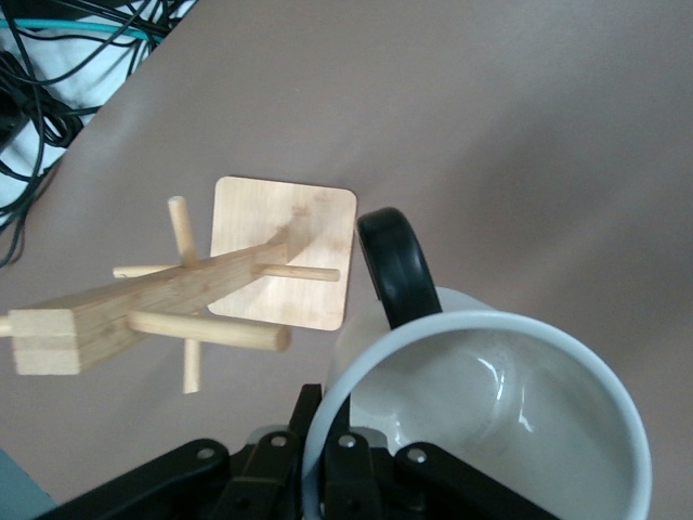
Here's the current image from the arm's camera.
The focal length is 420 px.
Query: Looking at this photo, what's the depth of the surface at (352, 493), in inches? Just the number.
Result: 3.5
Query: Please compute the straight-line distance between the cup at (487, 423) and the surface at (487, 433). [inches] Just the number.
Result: 0.2
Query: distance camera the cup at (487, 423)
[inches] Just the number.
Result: 7.5
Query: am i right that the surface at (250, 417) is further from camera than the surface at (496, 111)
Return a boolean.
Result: True
